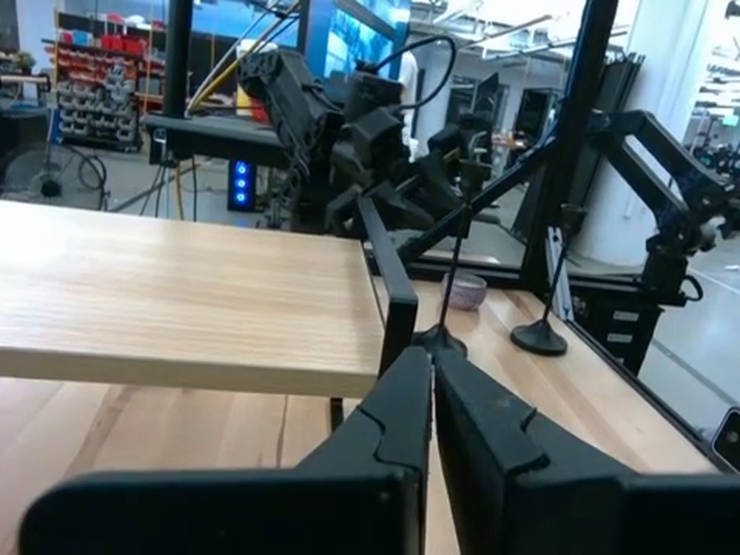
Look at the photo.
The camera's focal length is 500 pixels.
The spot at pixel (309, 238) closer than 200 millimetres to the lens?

No

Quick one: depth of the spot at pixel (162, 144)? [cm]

108.1 centimetres

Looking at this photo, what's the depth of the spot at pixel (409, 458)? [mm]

60 millimetres

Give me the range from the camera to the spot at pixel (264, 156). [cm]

104.2 centimetres

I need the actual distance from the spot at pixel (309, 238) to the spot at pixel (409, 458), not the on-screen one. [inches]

11.8 inches

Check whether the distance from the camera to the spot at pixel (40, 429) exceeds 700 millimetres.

No

